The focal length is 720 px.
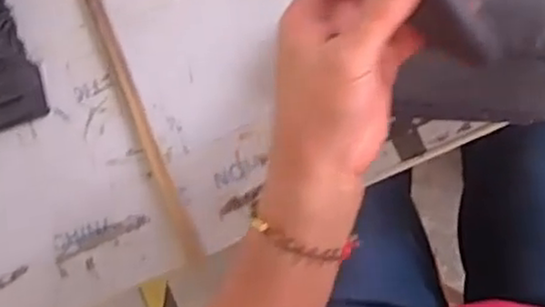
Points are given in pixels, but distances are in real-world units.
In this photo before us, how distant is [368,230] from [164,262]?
18.4 cm

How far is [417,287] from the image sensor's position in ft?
2.093

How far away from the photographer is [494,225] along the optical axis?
0.632m

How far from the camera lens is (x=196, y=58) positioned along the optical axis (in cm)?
57.6

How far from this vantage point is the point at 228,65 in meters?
0.571

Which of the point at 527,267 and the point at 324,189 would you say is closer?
the point at 324,189

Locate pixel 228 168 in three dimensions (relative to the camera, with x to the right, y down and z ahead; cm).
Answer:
(-3.4, 1.2, 57.3)

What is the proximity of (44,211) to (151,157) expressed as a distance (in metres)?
0.103

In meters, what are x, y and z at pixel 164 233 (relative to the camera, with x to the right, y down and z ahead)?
(-0.085, 0.063, 0.580)

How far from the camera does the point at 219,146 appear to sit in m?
0.573

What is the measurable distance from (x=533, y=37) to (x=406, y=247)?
249 mm

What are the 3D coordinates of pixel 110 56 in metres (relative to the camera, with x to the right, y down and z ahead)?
(-0.132, -0.079, 0.590)

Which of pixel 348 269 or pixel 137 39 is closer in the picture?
pixel 137 39

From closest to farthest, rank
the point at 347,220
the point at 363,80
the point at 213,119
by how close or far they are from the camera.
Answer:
the point at 363,80
the point at 347,220
the point at 213,119

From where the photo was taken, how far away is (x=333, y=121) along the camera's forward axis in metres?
0.356

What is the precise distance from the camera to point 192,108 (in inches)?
22.67

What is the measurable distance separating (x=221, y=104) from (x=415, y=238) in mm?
226

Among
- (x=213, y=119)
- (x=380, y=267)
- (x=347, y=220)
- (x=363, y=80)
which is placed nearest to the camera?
(x=363, y=80)

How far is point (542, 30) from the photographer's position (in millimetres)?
462

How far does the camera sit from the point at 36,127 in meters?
0.600

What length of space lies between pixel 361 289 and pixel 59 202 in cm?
26.6

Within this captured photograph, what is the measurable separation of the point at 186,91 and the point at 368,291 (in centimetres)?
23.7

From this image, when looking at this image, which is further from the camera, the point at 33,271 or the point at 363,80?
the point at 33,271
